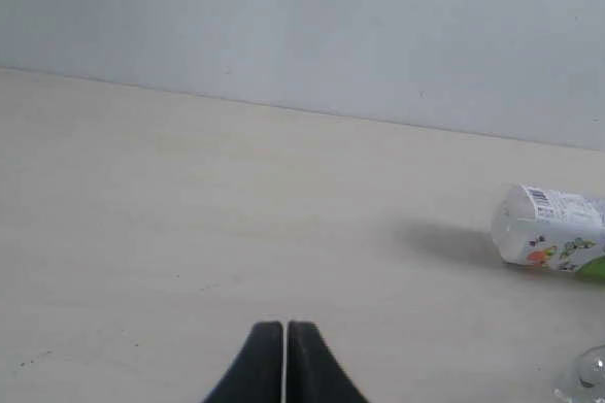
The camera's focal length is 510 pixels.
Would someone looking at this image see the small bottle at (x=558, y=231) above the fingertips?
yes
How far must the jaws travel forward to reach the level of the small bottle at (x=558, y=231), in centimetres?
29.7 cm
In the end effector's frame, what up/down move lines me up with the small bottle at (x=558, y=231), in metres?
down: 0.083 m
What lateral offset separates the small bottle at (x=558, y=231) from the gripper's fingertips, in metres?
right: 0.226 m
